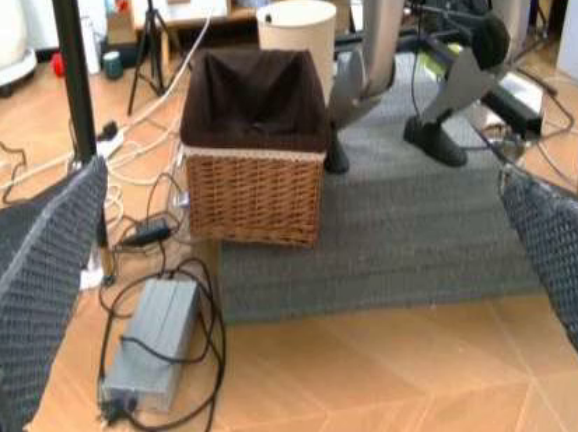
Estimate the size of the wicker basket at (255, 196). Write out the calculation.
Actual span ≈ 29.1 cm
Edge pixels: (189, 192), (319, 200)
Apparent span = sqrt((319 - 189)^2 + (200 - 192)^2) = 130 px
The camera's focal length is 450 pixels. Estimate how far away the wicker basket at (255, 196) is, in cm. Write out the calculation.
Distance = focal length * actual span / apparent span = 450 * 29.1 / 130 = 100.7 cm
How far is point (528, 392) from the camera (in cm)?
87.9
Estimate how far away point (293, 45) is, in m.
1.364
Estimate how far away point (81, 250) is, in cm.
11.1
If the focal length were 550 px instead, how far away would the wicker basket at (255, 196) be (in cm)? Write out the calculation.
Distance = focal length * actual span / apparent span = 550 * 29.1 / 130 = 123.1 cm
